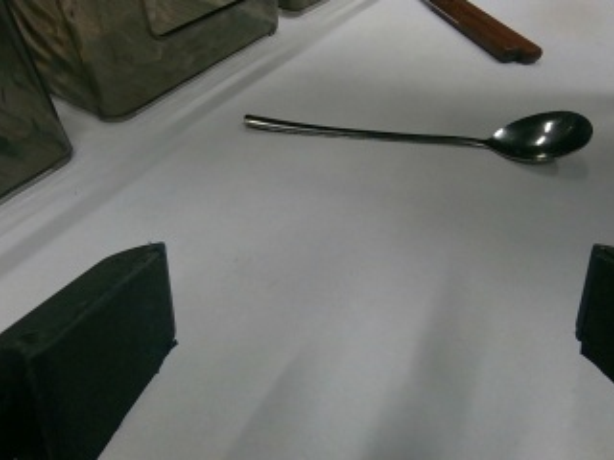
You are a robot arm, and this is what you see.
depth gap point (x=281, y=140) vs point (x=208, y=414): 3.5 inches
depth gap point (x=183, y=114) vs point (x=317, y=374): 3.6 inches
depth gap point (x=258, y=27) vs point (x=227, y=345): 5.3 inches
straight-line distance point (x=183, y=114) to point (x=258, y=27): 3.7 inches
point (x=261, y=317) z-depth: 5.9 inches
